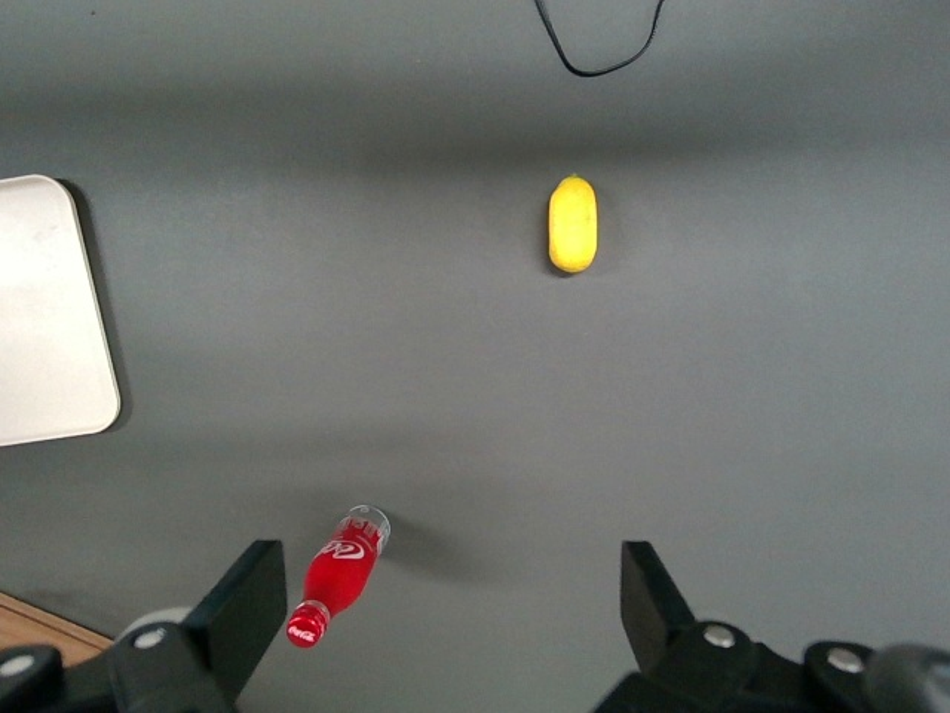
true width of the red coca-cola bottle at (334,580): 5 cm
